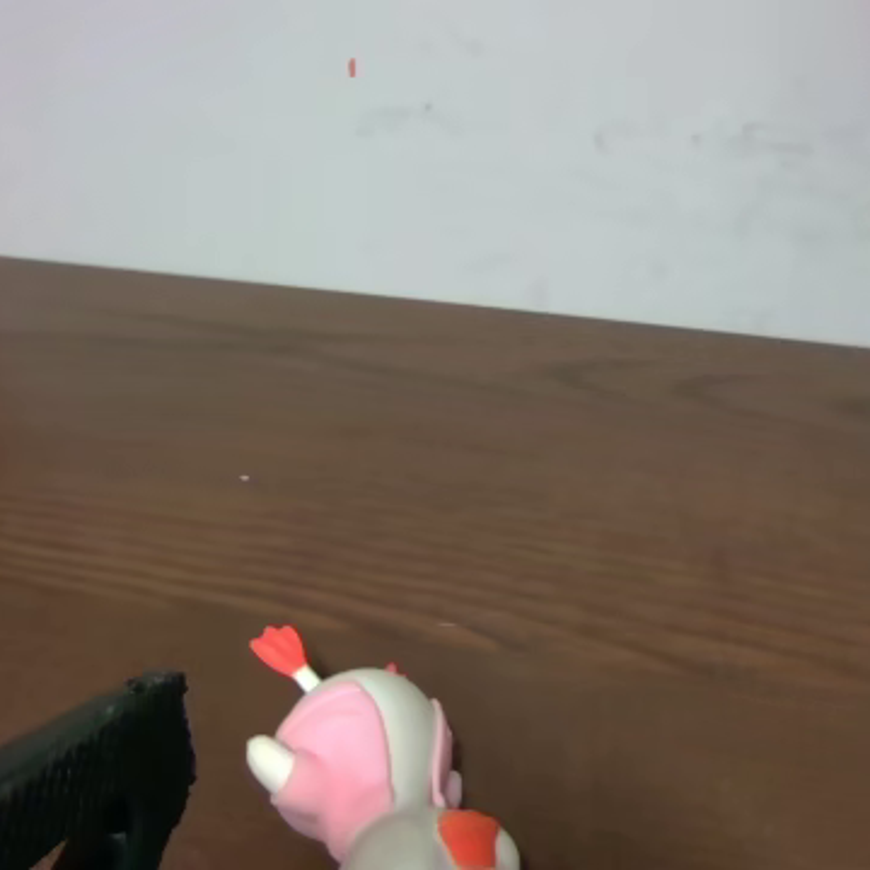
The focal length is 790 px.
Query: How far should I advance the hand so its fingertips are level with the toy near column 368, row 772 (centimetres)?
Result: roughly 8.5 cm
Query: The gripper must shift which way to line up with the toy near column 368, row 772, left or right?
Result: left
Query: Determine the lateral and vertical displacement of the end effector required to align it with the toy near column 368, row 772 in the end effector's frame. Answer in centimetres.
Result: 5.1 cm left, 10.9 cm down
